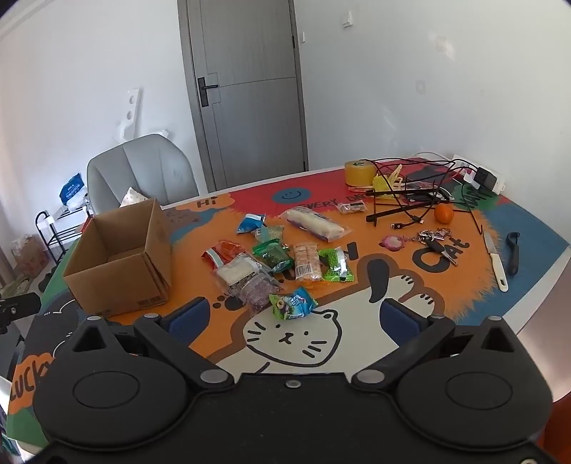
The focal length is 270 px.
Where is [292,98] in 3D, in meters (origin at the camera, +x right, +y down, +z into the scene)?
(-0.006, -1.095, 1.936)

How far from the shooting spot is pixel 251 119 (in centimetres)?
192.5

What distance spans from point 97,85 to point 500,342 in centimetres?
232.7

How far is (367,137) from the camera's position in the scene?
4.100ft

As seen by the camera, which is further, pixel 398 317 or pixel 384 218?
pixel 384 218

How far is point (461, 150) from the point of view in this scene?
708mm

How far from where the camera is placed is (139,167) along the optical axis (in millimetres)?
969

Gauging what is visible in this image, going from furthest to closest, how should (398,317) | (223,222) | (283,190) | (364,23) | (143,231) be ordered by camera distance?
(364,23) > (283,190) > (223,222) > (143,231) > (398,317)

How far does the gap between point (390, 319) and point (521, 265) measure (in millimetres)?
444

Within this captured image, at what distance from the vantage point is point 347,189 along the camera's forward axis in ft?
2.129

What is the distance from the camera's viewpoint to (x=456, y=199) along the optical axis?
0.569 metres

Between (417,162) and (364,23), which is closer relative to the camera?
(417,162)

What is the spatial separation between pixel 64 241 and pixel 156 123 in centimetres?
141.4

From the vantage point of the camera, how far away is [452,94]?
0.655 metres

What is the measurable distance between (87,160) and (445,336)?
2377mm

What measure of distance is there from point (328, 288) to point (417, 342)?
313mm

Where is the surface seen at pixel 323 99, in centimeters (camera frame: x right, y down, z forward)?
(20.1, -90.3, 159.3)

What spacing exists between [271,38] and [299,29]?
0.232 meters

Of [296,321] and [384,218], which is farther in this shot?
[384,218]

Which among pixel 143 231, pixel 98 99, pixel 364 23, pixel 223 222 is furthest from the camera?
pixel 98 99

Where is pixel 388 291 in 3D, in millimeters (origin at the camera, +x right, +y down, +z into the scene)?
(136, 79, 360)

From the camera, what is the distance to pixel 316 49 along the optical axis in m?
1.448

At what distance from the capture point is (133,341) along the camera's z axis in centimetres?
7.3
